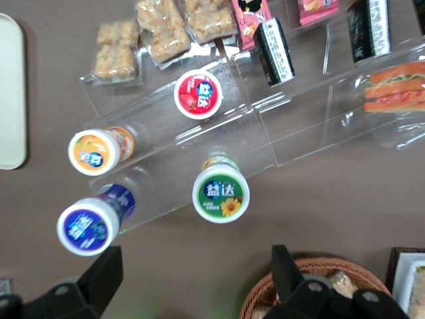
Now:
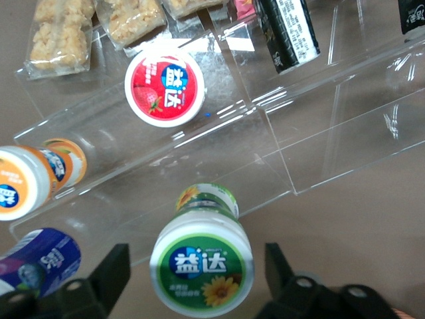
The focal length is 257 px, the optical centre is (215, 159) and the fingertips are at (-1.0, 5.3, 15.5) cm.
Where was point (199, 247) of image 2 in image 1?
[220, 181]
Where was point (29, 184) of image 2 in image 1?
[110, 152]
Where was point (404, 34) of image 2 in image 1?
[355, 63]
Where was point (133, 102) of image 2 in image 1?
[178, 103]
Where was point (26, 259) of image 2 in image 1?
[110, 197]
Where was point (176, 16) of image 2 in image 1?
[199, 43]
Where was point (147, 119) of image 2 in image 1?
[186, 113]
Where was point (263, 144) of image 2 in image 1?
[257, 132]
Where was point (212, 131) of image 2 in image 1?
[225, 123]
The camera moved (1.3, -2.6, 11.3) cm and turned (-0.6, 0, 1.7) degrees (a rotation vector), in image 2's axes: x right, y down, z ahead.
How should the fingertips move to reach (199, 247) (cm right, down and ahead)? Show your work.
In image 1: (220, 181)
Lens distortion: small
With the camera's turn undone = (220, 181) rotated by (0.6, 0, -1.7) degrees = (221, 178)
Shift in y = 178 - 247 = -69 px
Pixels from centre = 178 - 159 = 19 px
Depth = (focal length * move down - pixels from centre * move ahead) / shift = (257 * (-2.6) - 19 * 11.3) / (-69) = (-668.2 - 214.7) / (-69) = -882.9 / (-69) = 12.8 cm
Right of the camera = (x - centre x) * depth / focal length = (199 - 215) * 12.8 / 257 = -0.8 cm
Down from the camera = (y - centre y) * depth / focal length = (247 - 159) * 12.8 / 257 = 4.4 cm
Offset = (right, down, depth) - fingertips = (-0.8, 4.4, 12.8) - (-1.0, 5.3, 15.5) = (0.2, -0.9, -2.7) cm
Would the fingertips close on that exact spot? maybe
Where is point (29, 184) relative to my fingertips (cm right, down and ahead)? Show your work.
In image 1: (110, 152)
Lens distortion: small
With the camera's turn undone = (110, 152) rotated by (0.6, 0, -1.7) degrees = (110, 152)
Shift in x = 110 - 29 = 81 px
Pixels from centre = 110 - 215 = -105 px
Depth = (focal length * move right - pixels from centre * move ahead) / shift = (257 * 1.3 - (-105) * 11.3) / 81 = (334.1 - (-1186.5)) / 81 = 1520.6 / 81 = 18.8 cm
Right of the camera ~ -13.8 cm
Down from the camera ~ 1.8 cm
Offset = (right, down, depth) - fingertips = (-13.8, 1.8, 18.8) - (-1.0, 5.3, 15.5) = (-12.8, -3.5, 3.3) cm
Would the fingertips close on that exact spot? no
